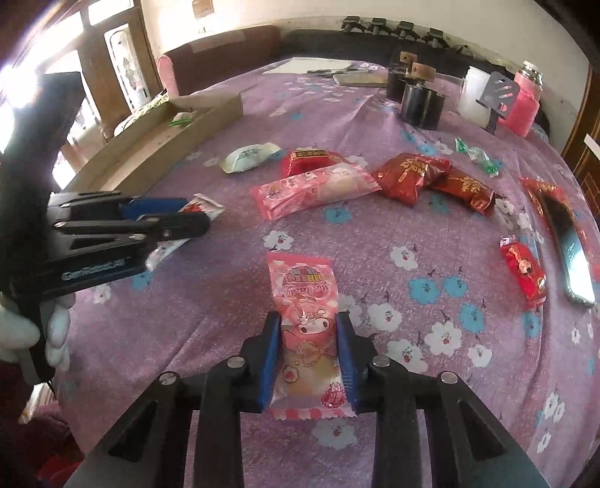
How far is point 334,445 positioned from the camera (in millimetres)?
90

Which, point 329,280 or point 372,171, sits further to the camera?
point 372,171

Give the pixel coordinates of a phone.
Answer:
(566, 240)

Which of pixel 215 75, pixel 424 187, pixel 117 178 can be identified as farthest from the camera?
pixel 215 75

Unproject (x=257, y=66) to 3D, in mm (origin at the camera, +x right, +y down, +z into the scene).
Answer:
(-353, -1375, 1208)

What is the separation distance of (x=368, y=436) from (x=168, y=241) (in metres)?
0.176

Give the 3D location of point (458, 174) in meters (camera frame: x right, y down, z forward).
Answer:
(0.144, -0.079, 0.173)

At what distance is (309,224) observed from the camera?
0.549 feet

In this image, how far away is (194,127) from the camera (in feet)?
0.724

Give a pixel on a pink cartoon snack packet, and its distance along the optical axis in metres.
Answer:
[306,323], 0.114 metres

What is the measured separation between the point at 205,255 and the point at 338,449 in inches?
6.00

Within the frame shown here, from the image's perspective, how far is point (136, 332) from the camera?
0.125 metres

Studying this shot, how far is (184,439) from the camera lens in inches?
1.96

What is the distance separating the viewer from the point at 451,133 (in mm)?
239

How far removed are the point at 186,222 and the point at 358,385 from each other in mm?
135

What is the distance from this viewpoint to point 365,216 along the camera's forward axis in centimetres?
16.9

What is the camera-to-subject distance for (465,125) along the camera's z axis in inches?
9.78

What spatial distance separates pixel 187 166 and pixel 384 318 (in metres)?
0.251

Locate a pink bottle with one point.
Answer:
(525, 101)

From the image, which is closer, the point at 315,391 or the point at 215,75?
the point at 315,391
